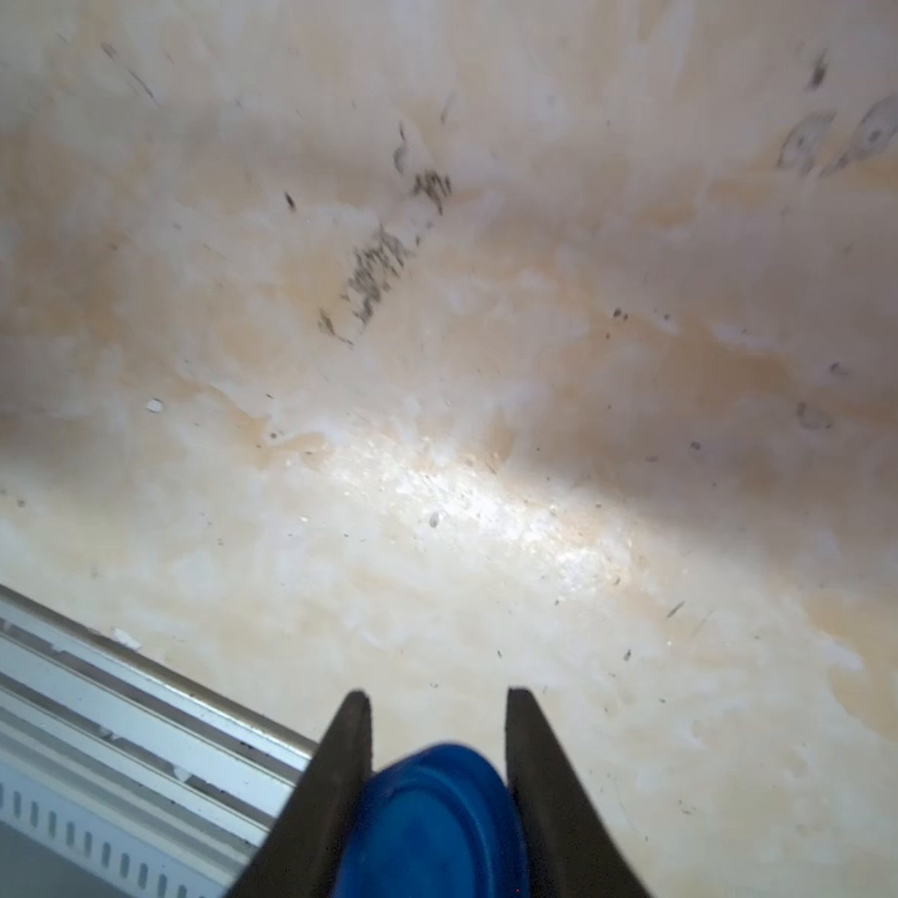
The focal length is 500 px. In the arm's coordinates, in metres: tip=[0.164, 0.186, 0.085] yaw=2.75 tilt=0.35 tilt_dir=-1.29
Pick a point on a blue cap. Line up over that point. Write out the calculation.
Blue cap: at (431, 824)
Spot straight below the gripper: (443, 728)
Error right in the image ≈ 0.003 m
Error up in the image ≈ 0.002 m
Image right, in the arm's axes = (cos(yaw), sin(yaw)) = (cos(2.75), sin(2.75)) = (-0.924, 0.382)
Image up, in the arm's axes = (-sin(yaw), cos(yaw)) = (-0.382, -0.924)
Move = error right · image right + error up · image up = 0.003 · (-0.924, 0.382) + 0.002 · (-0.382, -0.924) = (-0.004, -0.001) m
Goal = tip + move = (0.164, 0.186) + (-0.004, -0.001) = (0.160, 0.185) m
Distance to move = √((-0.004)² + (-0.001)²) = 0.004 m
Already lined up (within 0.02 m)? 0.004 < 0.02, so yes
